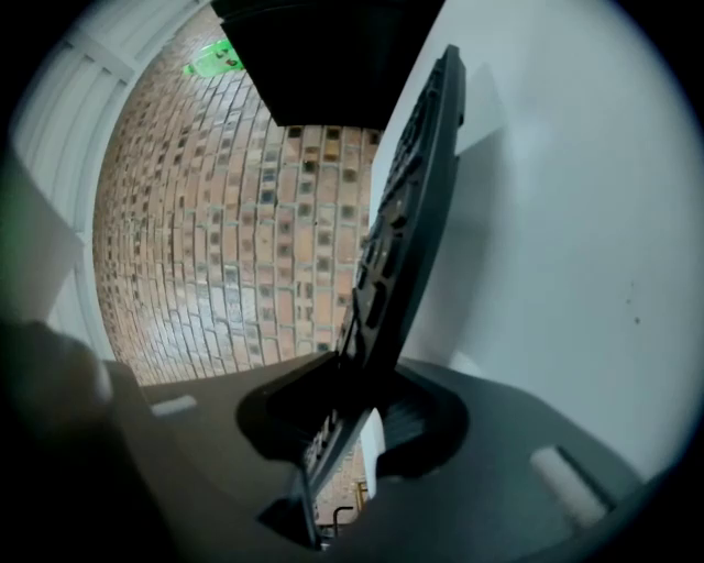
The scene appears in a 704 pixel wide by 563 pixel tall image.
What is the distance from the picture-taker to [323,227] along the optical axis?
1.503 feet

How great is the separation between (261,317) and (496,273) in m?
0.570

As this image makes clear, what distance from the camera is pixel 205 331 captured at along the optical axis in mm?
473

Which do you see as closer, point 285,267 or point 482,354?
point 482,354

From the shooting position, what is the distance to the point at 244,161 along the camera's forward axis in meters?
0.401

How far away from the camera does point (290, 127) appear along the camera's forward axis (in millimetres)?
396

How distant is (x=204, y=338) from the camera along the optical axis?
0.476 m

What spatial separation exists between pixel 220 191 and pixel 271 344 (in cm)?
52.6

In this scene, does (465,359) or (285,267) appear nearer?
(465,359)

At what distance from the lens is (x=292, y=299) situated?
1.584ft

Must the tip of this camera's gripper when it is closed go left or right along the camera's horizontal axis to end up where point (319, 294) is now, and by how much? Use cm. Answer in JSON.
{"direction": "left", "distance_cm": 9.5}

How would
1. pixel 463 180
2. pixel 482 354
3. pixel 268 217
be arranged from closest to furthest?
pixel 482 354, pixel 463 180, pixel 268 217

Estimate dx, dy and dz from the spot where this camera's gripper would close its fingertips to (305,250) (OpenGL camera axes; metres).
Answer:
(-0.133, 0.128, -0.357)

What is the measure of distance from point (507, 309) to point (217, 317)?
0.695m

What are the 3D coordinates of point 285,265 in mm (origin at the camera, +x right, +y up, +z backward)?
(-200, 31, -466)

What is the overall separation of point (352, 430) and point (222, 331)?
2.031 feet

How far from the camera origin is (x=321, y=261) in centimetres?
47.3

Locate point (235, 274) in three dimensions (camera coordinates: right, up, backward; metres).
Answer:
(-0.368, 0.005, -0.455)

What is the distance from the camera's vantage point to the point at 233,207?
16.62 inches

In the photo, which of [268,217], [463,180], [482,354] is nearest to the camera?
[482,354]

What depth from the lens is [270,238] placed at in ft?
1.473

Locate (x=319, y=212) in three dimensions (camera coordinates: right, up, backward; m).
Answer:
(-0.097, 0.180, -0.450)

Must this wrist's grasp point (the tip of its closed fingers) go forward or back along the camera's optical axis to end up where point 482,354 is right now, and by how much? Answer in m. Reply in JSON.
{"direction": "back", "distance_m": 0.020}

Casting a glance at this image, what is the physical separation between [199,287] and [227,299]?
121 mm

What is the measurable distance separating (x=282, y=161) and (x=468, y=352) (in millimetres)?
587

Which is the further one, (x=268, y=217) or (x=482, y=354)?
(x=268, y=217)

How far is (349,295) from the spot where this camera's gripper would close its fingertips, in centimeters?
39.0
